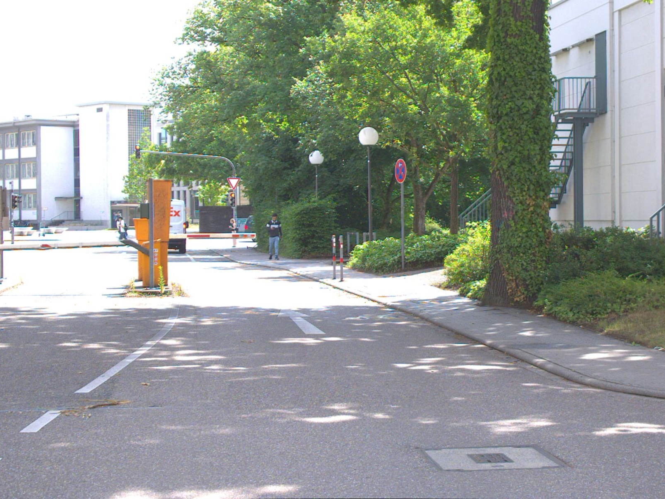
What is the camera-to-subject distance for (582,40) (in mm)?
43101

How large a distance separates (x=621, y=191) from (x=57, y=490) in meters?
33.2

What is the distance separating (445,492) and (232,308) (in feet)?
46.2

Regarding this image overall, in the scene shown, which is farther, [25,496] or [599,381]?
[599,381]

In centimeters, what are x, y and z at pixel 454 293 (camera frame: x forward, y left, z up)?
(2422, -208, -75)

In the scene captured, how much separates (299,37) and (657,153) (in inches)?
937

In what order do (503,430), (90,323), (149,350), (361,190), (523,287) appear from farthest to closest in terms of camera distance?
1. (361,190)
2. (523,287)
3. (90,323)
4. (149,350)
5. (503,430)

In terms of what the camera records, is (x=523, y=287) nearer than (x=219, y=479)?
No

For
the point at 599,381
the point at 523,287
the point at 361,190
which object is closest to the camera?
the point at 599,381

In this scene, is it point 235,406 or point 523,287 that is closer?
point 235,406

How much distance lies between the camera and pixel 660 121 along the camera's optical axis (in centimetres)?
3674

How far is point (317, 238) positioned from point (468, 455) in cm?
4349

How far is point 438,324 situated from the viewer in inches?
745

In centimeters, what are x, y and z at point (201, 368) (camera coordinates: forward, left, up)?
(1356, 124, -112)

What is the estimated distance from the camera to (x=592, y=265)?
67.5 ft

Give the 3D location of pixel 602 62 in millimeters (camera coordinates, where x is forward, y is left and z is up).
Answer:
(41148, -7808, 5368)

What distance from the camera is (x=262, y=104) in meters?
60.0

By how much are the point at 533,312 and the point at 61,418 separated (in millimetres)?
10600

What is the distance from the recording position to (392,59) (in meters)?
37.2

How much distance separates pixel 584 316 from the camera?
18.4 metres

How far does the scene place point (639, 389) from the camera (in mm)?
12061

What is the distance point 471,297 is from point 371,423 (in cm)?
1317

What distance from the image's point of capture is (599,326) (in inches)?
698
